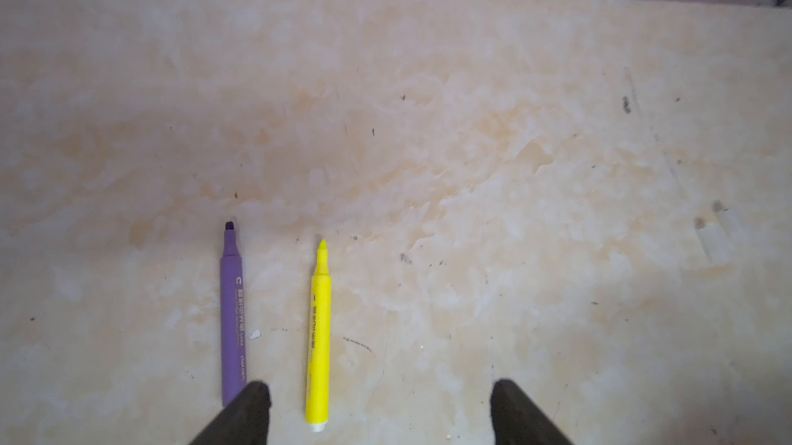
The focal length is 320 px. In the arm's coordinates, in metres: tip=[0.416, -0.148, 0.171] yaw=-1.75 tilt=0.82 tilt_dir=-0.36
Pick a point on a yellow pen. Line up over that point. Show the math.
Yellow pen: pixel (321, 283)
Spot straight below the gripper: (340, 361)
Error right in the picture ~ -0.017 m
Error up in the picture ~ 0.052 m
Picture right, in the arm's axes = (cos(yaw), sin(yaw)) = (cos(-1.75), sin(-1.75)) = (-0.178, -0.984)
Picture up, in the arm's axes = (-sin(yaw), cos(yaw)) = (0.984, -0.178)
Move = error right * picture right + error up * picture up = -0.017 * (-0.178, -0.984) + 0.052 * (0.984, -0.178) = (0.054, 0.007) m
New position = tip + move = (0.416, -0.148) + (0.054, 0.007) = (0.470, -0.141) m
Distance to move = sqrt(0.054**2 + 0.007**2) = 0.054 m
Lined up to begin with (within 0.02 m)? 0.054 >= 0.02, so no
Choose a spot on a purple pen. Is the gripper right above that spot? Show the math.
Purple pen: pixel (229, 265)
Spot straight below the gripper: (340, 361)
Error right in the picture ~ -0.082 m
Error up in the picture ~ 0.061 m
Picture right, in the arm's axes = (cos(yaw), sin(yaw)) = (cos(-1.75), sin(-1.75)) = (-0.178, -0.984)
Picture up, in the arm's axes = (-sin(yaw), cos(yaw)) = (0.984, -0.178)
Move = error right * picture right + error up * picture up = -0.082 * (-0.178, -0.984) + 0.061 * (0.984, -0.178) = (0.075, 0.070) m
New position = tip + move = (0.416, -0.148) + (0.075, 0.070) = (0.491, -0.078) m
Distance to move = sqrt(0.075**2 + 0.070**2) = 0.103 m
Lined up (within 0.02 m)? 0.103 >= 0.02, so no
